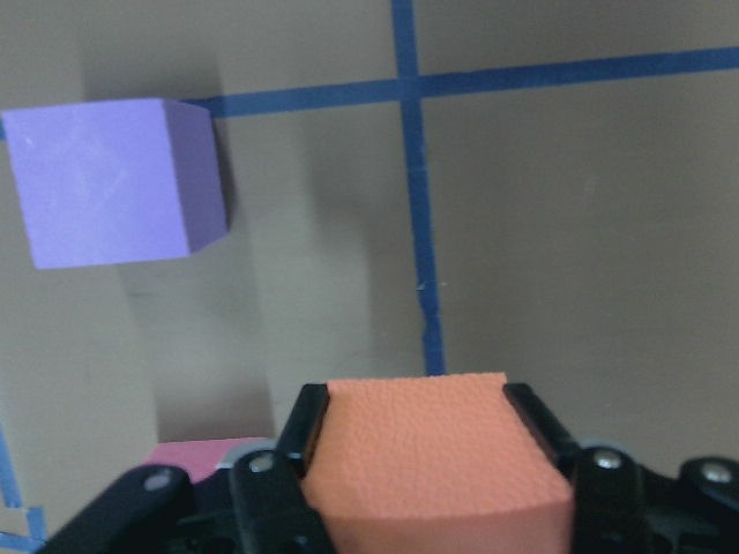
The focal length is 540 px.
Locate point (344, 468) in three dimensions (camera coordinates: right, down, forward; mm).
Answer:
(-8, 43, 121)

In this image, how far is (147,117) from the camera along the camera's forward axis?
0.641 feet

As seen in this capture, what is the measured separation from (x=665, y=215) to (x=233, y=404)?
0.782ft

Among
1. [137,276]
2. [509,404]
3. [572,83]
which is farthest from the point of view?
[137,276]

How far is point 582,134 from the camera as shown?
255 mm

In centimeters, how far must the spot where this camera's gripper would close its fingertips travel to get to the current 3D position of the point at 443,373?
12.4

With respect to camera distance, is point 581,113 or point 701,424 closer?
point 581,113

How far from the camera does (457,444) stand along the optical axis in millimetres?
129

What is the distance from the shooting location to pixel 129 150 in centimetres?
19.8

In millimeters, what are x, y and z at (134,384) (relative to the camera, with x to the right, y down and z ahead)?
(-129, 58, 284)

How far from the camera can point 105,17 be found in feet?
0.807

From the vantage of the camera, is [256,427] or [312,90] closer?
[312,90]

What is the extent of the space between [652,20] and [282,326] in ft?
0.743

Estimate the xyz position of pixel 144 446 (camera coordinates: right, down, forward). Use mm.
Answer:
(-126, 92, 291)

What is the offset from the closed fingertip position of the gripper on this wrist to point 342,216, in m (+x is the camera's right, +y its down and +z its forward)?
(-0.029, -0.067, 0.105)

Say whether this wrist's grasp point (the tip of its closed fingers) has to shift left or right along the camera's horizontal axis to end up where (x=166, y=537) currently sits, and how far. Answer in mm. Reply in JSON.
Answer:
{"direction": "left", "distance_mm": 48}

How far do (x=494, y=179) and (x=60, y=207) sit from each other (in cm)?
18.6

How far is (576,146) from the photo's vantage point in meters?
0.256

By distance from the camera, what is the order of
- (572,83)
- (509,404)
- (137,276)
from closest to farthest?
1. (509,404)
2. (572,83)
3. (137,276)

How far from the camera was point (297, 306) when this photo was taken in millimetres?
274

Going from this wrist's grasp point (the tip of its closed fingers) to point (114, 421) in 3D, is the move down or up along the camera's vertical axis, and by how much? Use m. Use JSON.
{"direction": "down", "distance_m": 0.040}

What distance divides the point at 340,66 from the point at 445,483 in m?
0.196

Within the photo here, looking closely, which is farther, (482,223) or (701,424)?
(701,424)

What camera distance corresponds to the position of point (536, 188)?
26.1 centimetres

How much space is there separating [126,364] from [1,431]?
0.083m

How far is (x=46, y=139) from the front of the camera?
0.198 metres

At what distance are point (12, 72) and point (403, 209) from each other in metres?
0.195
